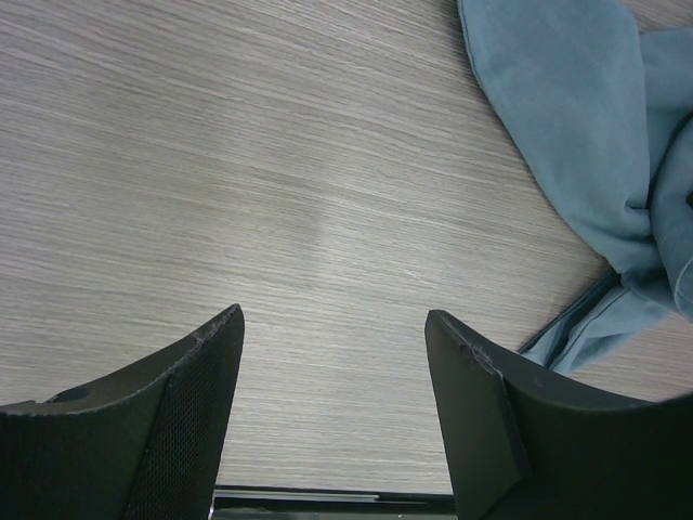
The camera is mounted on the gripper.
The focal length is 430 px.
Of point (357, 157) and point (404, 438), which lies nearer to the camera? Point (357, 157)
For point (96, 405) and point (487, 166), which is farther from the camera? Point (487, 166)
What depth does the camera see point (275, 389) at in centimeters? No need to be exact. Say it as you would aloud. Thirty-one centimetres
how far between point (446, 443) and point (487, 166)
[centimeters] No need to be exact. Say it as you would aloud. Twenty-three centimetres
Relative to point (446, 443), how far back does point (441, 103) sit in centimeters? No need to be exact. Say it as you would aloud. Seventeen centimetres
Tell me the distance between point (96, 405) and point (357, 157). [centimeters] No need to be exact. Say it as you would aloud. Twenty-four centimetres
